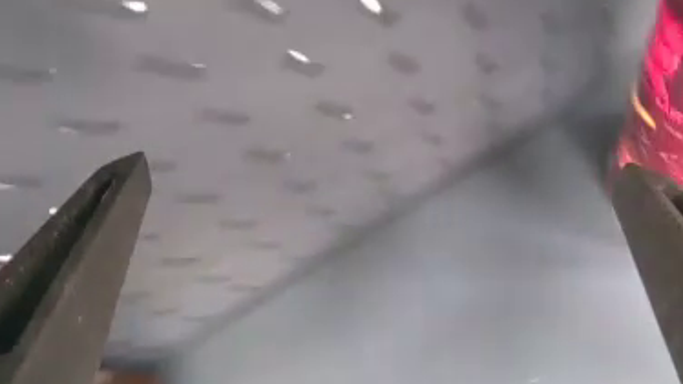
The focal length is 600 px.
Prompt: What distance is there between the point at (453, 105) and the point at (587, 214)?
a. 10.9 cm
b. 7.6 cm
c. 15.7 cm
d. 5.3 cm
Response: b. 7.6 cm

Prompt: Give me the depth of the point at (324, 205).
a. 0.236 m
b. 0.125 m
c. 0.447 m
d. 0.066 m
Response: a. 0.236 m

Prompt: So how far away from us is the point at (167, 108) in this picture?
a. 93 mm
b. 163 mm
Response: b. 163 mm

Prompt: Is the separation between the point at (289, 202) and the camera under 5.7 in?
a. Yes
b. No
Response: b. No

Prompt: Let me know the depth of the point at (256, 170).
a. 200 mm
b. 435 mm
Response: a. 200 mm

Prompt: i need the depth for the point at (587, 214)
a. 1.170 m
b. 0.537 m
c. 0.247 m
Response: c. 0.247 m

